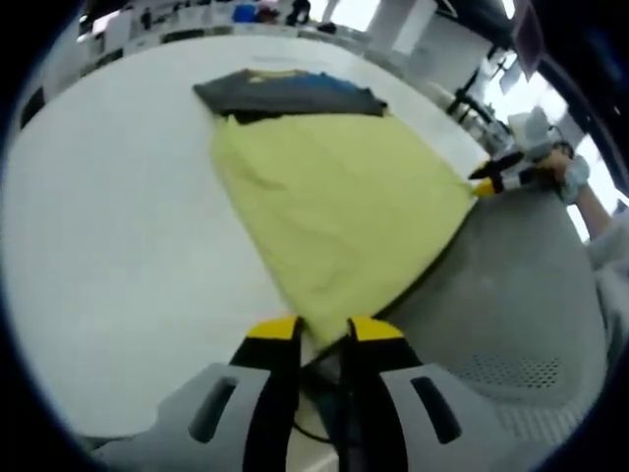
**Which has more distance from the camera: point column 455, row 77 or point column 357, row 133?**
point column 455, row 77

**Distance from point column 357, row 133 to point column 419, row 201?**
~12.8cm

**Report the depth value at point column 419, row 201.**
~23.1cm

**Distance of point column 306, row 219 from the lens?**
~16.5cm

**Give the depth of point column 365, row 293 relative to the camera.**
~14.7cm

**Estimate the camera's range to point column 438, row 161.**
~32.2cm

